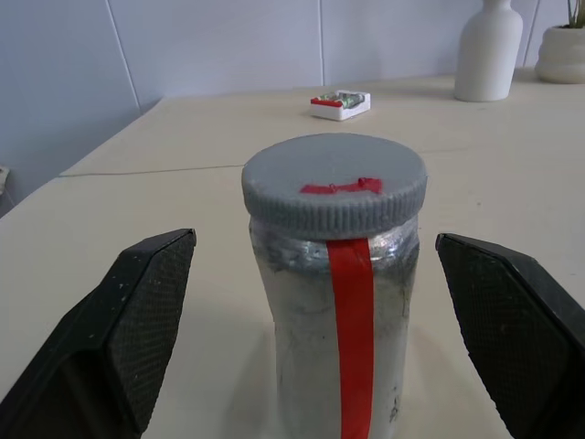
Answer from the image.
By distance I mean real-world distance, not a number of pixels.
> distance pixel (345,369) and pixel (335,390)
0.009m
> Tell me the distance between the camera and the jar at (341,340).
0.087m
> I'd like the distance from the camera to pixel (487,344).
0.076m
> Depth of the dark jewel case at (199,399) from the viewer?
Not visible
